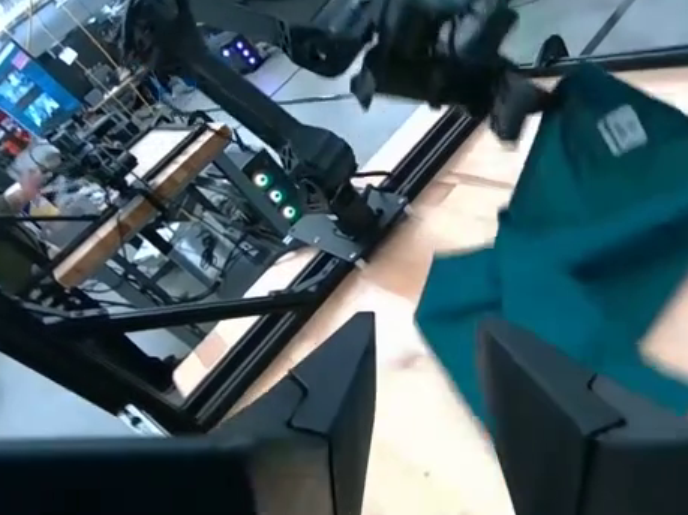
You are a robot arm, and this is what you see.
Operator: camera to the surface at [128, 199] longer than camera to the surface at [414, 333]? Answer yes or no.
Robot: Yes
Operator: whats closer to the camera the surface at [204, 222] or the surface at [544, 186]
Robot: The surface at [544, 186]
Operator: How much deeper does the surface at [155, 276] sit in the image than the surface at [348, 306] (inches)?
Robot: 94.3 inches
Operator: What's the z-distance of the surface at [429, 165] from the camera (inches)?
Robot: 28.6 inches
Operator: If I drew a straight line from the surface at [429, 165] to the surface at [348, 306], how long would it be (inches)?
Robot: 10.0 inches
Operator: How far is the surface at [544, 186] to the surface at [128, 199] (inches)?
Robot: 61.7 inches
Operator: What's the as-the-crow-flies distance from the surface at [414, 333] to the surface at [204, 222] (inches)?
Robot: 107.6 inches
